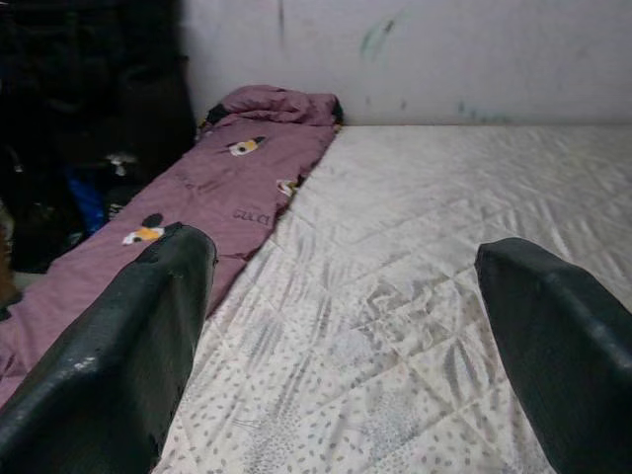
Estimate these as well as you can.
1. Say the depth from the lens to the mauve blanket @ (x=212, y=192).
102.6 centimetres
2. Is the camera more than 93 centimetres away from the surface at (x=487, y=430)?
no
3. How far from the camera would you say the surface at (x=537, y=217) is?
83.5 centimetres
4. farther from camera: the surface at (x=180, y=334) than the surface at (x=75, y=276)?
no
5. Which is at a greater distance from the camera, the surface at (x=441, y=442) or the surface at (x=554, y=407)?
the surface at (x=441, y=442)
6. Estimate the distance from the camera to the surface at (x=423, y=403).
51.4 centimetres
